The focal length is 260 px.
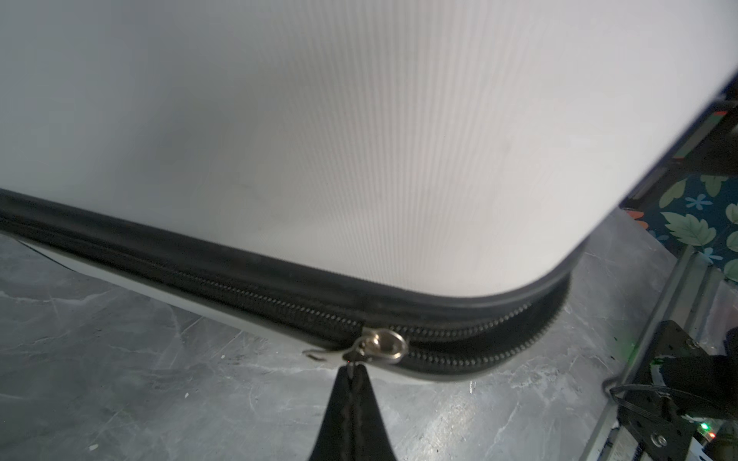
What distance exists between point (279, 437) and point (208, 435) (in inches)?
2.47

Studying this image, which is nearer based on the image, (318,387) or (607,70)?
(607,70)

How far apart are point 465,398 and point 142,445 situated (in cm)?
31.8

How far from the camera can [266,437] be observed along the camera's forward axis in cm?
24.0

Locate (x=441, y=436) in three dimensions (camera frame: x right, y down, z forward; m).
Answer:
(0.091, 0.202, 0.272)

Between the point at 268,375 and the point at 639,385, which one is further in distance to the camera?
the point at 639,385

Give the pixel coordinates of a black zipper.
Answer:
(239, 294)

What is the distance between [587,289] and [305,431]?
0.455m

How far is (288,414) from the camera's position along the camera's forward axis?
252 millimetres

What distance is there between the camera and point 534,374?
326mm

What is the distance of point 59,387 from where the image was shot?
226 millimetres

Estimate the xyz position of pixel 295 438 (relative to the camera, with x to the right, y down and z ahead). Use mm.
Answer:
(-56, 183, 244)

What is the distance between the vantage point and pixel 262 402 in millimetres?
252

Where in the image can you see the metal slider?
[383, 344]

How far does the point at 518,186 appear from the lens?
0.049 metres

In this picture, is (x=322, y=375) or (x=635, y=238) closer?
(x=322, y=375)

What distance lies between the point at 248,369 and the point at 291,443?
0.076 m

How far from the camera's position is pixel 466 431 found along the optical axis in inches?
10.99

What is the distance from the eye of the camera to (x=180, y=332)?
0.265 metres
